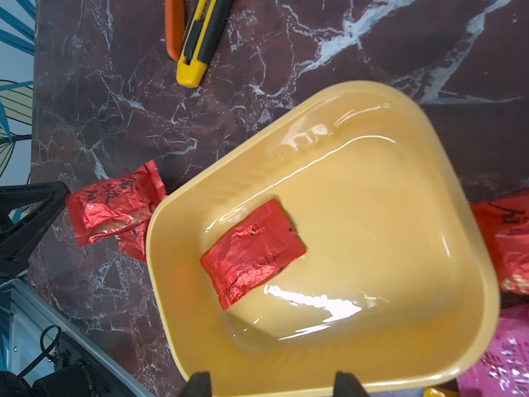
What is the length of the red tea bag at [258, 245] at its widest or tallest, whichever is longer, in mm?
93 mm
